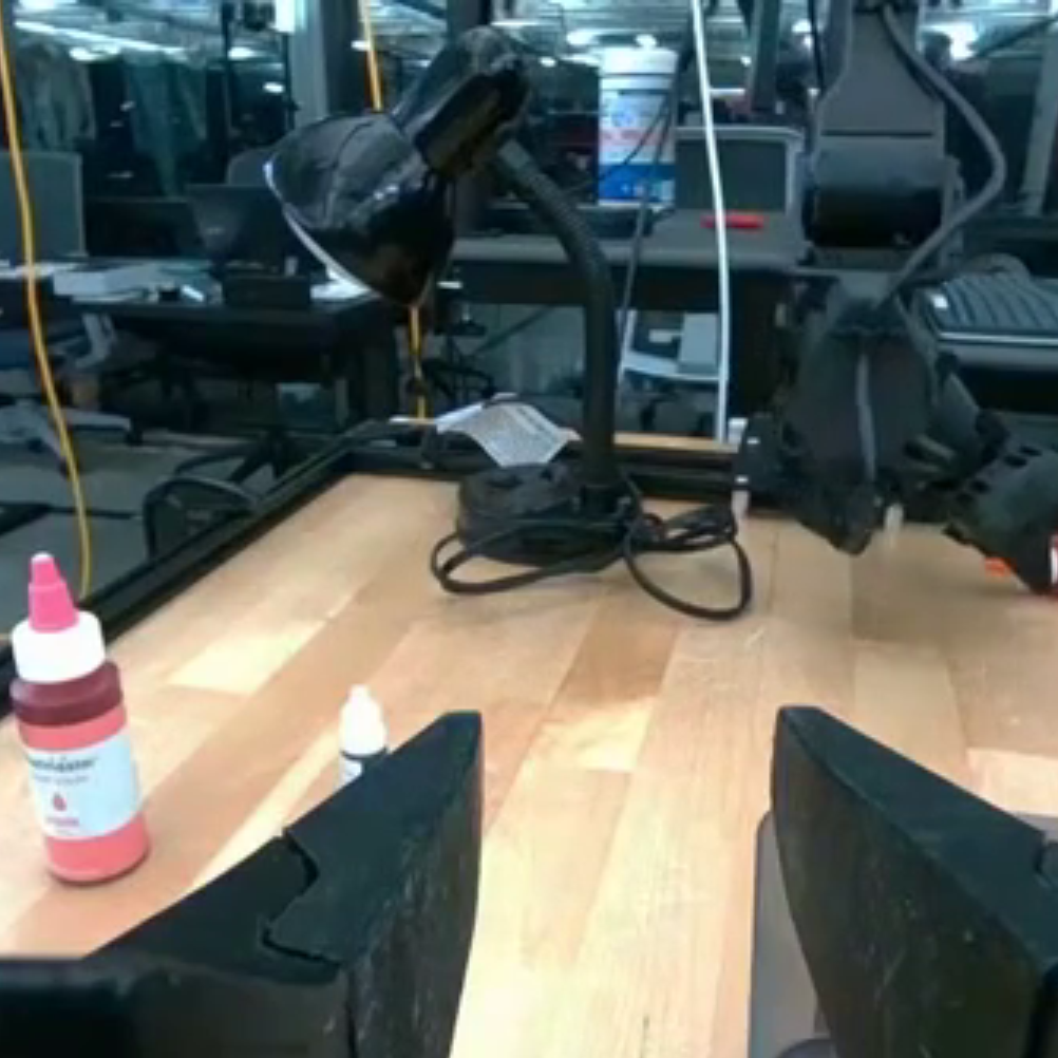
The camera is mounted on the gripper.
(1) From the camera's viewpoint, would 'go right of the red bottle seen at (68,707)' be a good hint for finding the black lamp?
Solution: yes
(2) Which way, right or left in the image, would the black lamp be shoved if the red bottle seen at (68,707) were pushed straight into it?
Solution: right
(3) If a lamp at the camera lit two equally pale objects, which would get more light, the black lamp or the red bottle seen at (68,707)?
Solution: the red bottle
